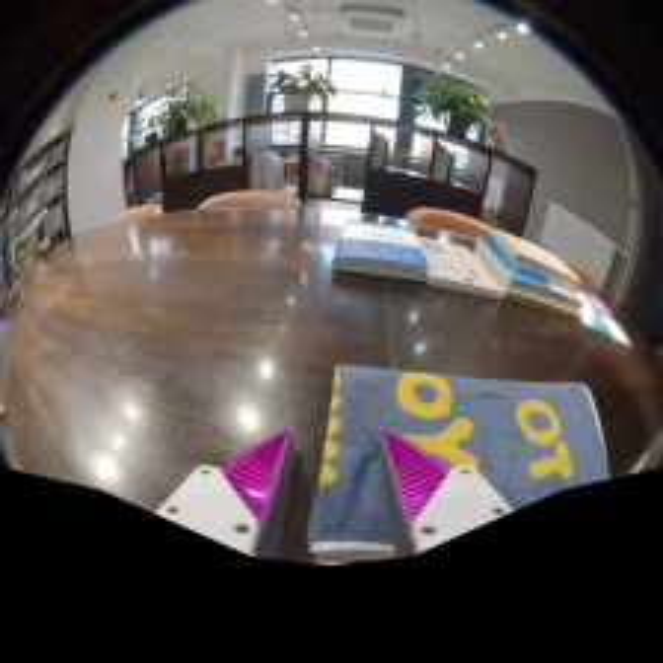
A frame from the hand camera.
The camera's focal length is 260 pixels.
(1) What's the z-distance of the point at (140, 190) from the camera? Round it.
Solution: 170 cm.
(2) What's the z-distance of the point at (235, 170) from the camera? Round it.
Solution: 136 cm.
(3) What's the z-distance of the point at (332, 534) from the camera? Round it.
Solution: 12 cm.
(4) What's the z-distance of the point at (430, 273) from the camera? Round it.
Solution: 40 cm.
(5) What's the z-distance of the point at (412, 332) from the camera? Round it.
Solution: 31 cm.
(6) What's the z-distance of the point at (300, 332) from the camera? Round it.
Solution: 30 cm.
